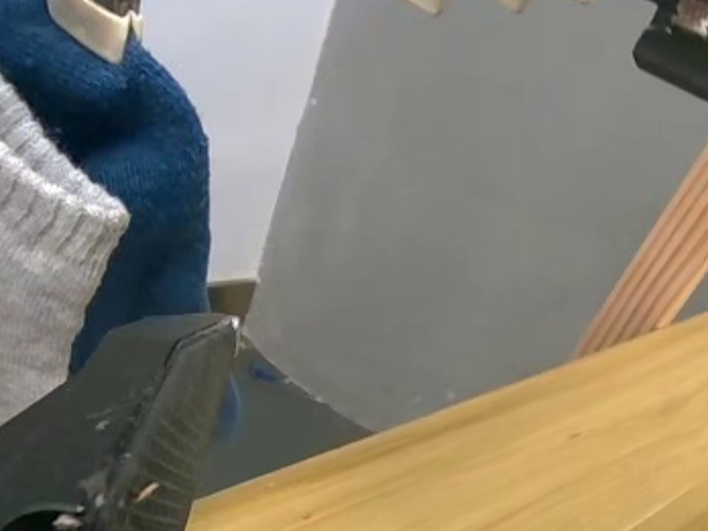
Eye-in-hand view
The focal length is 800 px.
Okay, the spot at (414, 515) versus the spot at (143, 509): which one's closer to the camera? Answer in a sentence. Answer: Measured from the camera, the closer of the spot at (414, 515) and the spot at (143, 509) is the spot at (143, 509).
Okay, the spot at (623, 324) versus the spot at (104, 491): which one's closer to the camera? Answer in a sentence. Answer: Measured from the camera, the closer of the spot at (623, 324) and the spot at (104, 491) is the spot at (104, 491).
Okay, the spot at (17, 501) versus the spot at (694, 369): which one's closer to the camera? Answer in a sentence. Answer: Measured from the camera, the closer of the spot at (17, 501) and the spot at (694, 369) is the spot at (17, 501).
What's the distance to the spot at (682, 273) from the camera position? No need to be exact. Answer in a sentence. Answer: In this image, the depth of the spot at (682, 273) is roughly 22 in.
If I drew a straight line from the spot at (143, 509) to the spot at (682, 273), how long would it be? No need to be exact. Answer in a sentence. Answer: In the real scene, the spot at (143, 509) and the spot at (682, 273) are separated by 21 in, point to point.
